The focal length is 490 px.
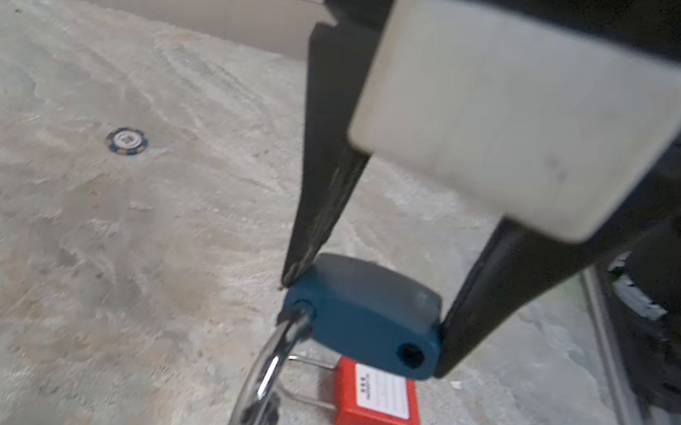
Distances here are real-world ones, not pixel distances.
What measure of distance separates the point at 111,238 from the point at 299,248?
259 millimetres

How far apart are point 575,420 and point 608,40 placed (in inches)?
15.08

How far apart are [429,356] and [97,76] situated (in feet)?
1.635

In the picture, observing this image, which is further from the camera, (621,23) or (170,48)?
(170,48)

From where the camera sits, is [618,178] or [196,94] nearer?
[618,178]

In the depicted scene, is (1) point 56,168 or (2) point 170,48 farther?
(2) point 170,48

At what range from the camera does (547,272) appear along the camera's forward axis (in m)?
0.140

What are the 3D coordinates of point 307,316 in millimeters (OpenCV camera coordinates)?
(-11, 30, 153)

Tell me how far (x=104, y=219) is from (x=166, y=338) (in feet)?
0.387

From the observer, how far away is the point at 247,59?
0.625 m

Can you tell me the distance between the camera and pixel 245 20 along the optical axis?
710 mm

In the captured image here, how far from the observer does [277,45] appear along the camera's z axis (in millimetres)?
730

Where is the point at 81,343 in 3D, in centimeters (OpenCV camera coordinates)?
(-16.8, 8.2, 29.1)

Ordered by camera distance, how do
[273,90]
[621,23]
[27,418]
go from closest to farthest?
[621,23] < [27,418] < [273,90]

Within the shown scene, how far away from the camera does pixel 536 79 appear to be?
0.057 meters

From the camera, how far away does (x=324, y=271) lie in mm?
167

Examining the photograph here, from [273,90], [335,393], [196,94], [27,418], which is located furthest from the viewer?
[273,90]

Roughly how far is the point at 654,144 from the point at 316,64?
0.091 meters

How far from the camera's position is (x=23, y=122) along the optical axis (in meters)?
0.420

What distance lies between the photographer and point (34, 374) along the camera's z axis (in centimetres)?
26.6

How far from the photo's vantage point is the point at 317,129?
0.144 metres

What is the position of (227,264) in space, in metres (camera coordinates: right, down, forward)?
(-0.089, 0.039, 0.380)
